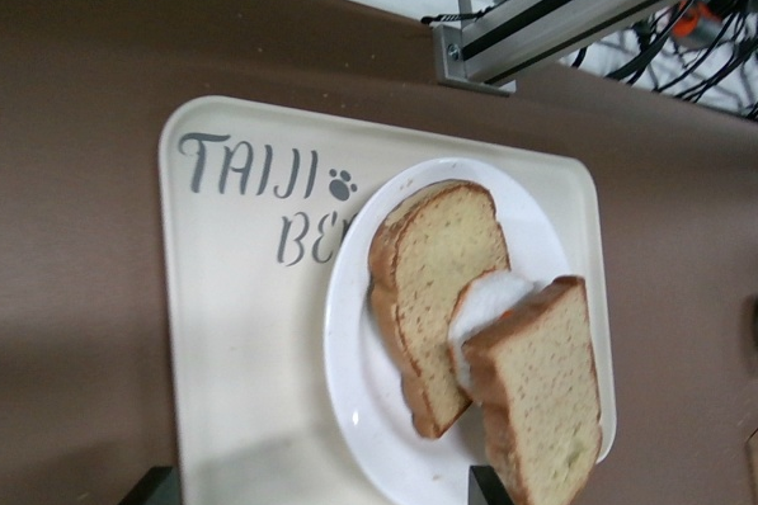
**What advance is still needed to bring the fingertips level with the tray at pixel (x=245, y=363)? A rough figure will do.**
Approx. 0.10 meters

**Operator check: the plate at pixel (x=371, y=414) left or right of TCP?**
Right

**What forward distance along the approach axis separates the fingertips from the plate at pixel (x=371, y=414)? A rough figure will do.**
Approx. 0.13 meters

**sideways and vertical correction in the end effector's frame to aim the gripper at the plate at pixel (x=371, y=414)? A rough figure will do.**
Right 0.02 meters, down 0.02 meters

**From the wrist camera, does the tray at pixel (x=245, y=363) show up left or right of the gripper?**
Left

